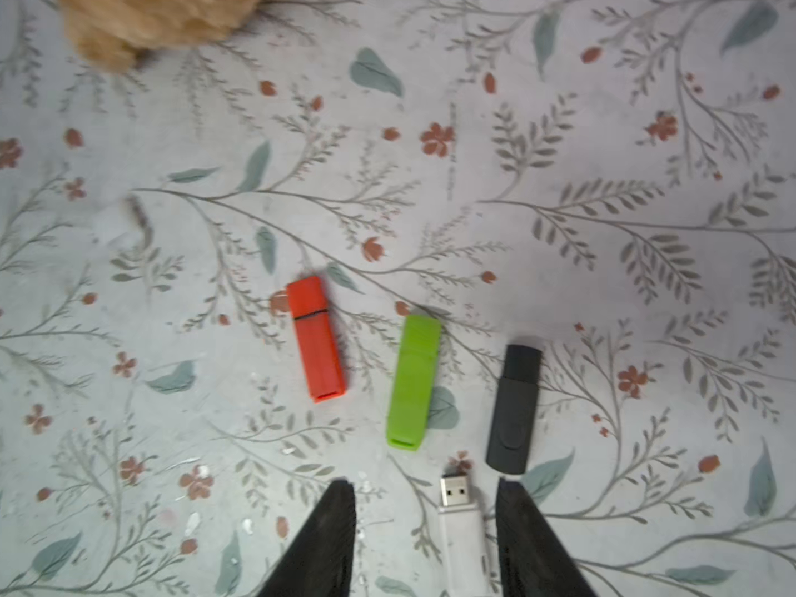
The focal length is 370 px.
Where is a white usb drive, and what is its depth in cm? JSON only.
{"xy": [465, 538], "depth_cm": 17.0}
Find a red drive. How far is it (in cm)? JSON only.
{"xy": [317, 340], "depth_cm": 18.0}
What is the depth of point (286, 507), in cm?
18.5
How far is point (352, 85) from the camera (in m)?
0.194
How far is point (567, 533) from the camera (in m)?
0.174
